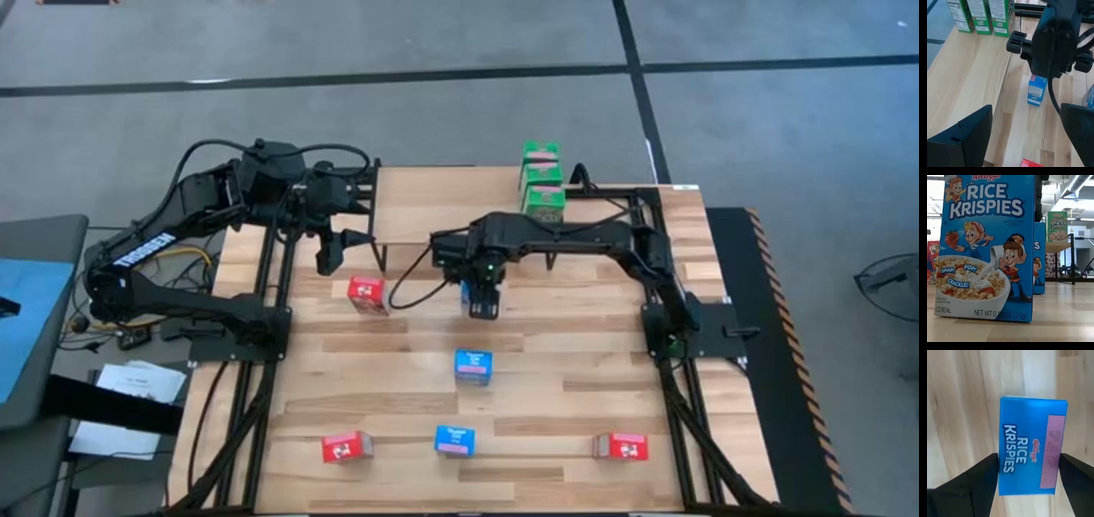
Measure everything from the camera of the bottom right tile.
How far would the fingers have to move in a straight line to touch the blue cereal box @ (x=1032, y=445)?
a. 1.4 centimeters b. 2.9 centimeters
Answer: a. 1.4 centimeters
